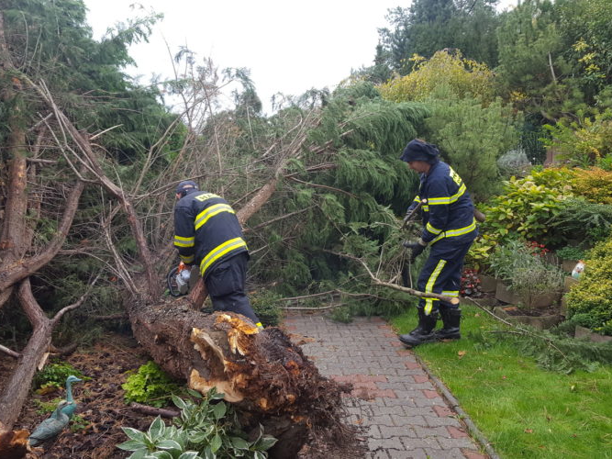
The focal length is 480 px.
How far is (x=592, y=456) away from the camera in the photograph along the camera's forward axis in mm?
2863

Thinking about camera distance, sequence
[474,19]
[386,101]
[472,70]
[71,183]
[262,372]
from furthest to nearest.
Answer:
1. [474,19]
2. [472,70]
3. [386,101]
4. [71,183]
5. [262,372]

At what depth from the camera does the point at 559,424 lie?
10.6 feet

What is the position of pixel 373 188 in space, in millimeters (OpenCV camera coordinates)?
(976, -587, 6928)

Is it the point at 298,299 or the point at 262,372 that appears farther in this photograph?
the point at 298,299

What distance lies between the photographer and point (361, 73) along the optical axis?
1760 cm

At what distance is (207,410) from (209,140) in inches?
149

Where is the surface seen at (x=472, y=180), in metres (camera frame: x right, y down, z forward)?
(2.53, -0.75, 7.34)

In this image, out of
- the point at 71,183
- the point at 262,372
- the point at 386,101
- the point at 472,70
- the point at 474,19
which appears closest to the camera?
the point at 262,372

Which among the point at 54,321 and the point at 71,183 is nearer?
the point at 54,321

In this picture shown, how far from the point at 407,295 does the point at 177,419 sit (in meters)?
3.78

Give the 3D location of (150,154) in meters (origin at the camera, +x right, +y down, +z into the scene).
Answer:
(-1.79, -0.86, 5.55)

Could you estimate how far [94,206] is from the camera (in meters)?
5.57

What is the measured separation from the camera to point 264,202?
5.91 metres

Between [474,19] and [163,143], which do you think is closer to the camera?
[163,143]

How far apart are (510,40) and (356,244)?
29.8 feet

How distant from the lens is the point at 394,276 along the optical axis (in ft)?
19.4

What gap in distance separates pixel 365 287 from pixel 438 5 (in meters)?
26.3

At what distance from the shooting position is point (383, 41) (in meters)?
31.3

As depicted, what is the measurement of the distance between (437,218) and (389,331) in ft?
5.33

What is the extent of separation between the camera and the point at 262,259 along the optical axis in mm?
6527

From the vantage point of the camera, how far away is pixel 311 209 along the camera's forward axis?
646 cm

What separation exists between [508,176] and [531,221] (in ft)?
8.25
